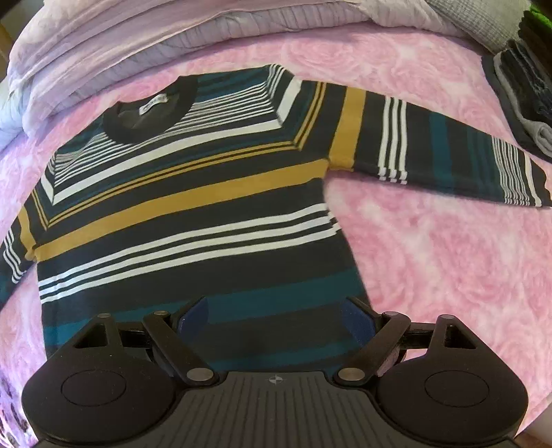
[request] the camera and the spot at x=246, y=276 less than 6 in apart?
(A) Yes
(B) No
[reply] B
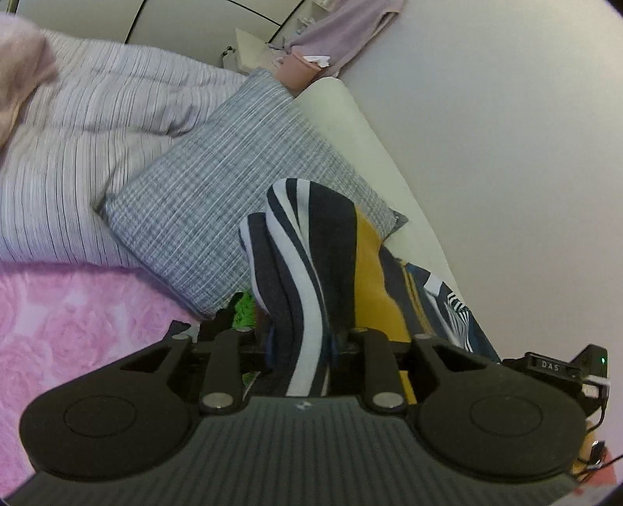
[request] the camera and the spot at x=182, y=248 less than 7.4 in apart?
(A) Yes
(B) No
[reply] B
